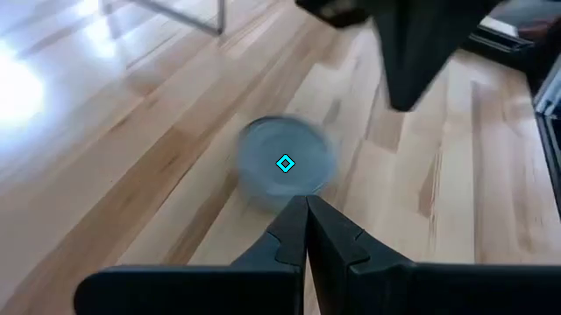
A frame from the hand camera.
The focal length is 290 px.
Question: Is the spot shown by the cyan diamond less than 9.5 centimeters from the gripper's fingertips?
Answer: No

